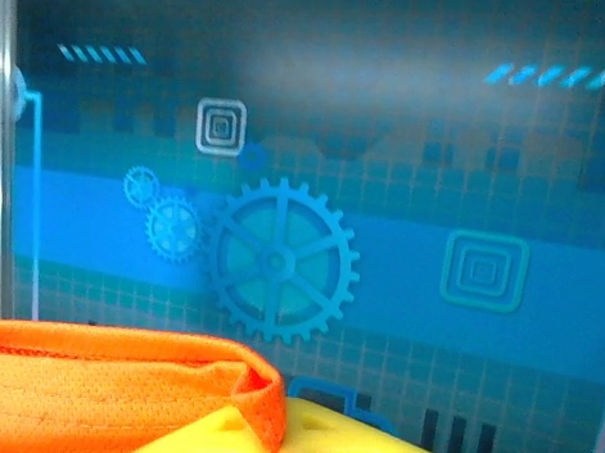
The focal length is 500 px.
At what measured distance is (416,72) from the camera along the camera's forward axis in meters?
0.763

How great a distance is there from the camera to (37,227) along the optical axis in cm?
100.6

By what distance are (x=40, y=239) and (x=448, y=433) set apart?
2.823ft

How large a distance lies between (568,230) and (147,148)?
0.698m

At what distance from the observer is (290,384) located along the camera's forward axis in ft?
2.905

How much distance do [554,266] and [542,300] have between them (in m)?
0.053

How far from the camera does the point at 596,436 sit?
2.444 feet

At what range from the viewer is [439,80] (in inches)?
29.72

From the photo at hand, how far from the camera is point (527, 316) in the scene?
757 mm

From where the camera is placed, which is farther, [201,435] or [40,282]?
[40,282]

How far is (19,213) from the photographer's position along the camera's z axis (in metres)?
1.015

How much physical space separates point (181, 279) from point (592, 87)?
714mm

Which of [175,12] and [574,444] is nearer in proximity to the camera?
[574,444]

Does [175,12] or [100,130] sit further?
[100,130]

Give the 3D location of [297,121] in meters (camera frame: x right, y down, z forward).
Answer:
(-0.009, -0.171, 0.824)

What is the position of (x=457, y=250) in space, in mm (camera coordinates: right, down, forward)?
(234, 37, 777)

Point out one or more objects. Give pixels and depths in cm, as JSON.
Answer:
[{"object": "hem", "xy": [265, 399], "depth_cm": 8.6}]

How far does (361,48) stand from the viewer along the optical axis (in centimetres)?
77.9
